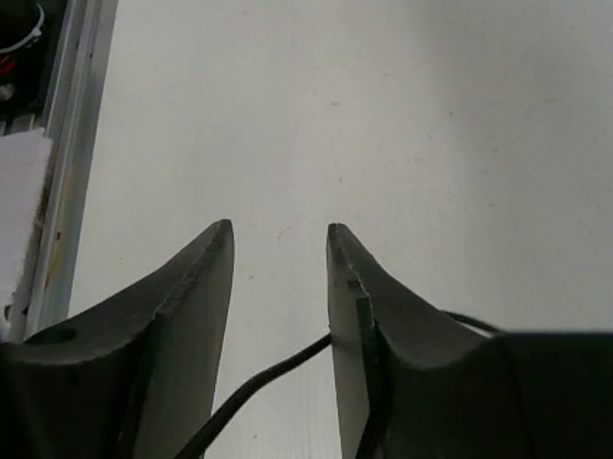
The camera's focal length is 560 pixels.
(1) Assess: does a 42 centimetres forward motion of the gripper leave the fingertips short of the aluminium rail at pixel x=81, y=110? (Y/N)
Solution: N.
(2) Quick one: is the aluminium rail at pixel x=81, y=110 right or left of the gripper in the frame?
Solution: left
